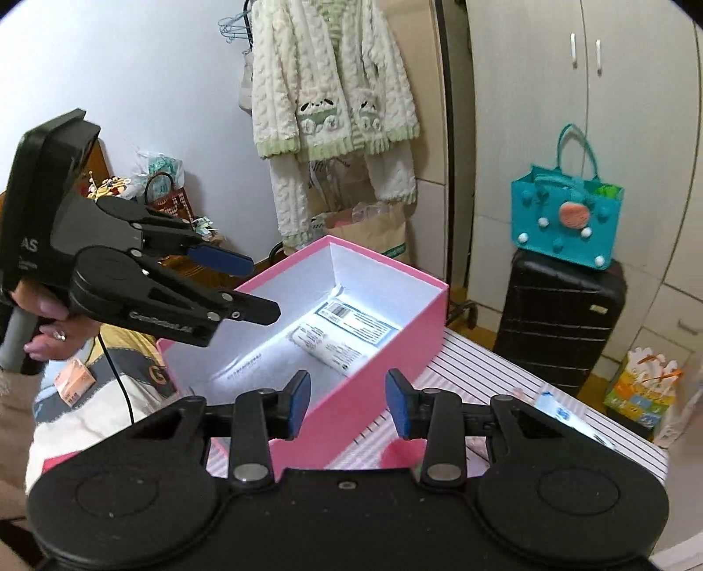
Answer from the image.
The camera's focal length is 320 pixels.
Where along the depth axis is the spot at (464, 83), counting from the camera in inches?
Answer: 31.4
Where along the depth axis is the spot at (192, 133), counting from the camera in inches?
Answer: 47.0
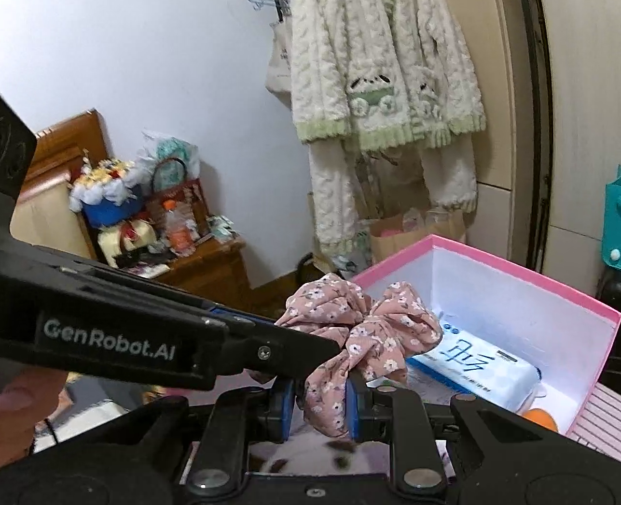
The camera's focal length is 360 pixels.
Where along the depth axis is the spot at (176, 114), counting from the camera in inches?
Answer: 47.6
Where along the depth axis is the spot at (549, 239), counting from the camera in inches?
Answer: 34.9
